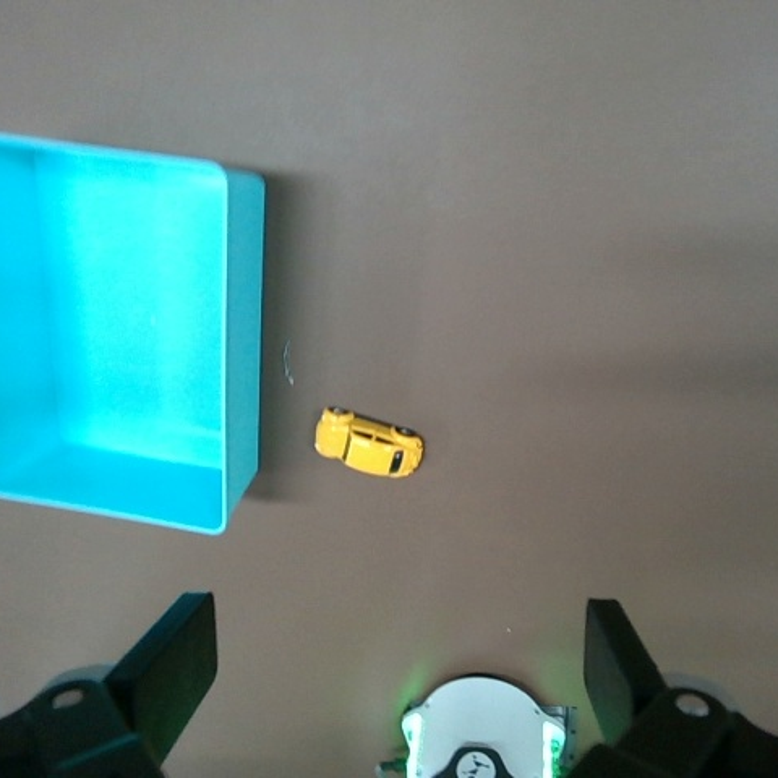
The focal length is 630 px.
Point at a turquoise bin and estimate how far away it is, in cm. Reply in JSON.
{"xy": [106, 266], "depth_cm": 60.1}
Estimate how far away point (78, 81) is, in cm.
54.8
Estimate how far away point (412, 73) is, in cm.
51.8
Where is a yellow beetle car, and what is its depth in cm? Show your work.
Position in the image: (373, 446)
Edge pixels: (316, 428), (419, 461)
Apparent span = √((419 − 316)² + (461 − 428)²) = 108 px
True span ≈ 10.6 cm
Depth = focal length × true span / apparent span = 630 × 10.6 / 108 = 61.8 cm
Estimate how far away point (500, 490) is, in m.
0.636
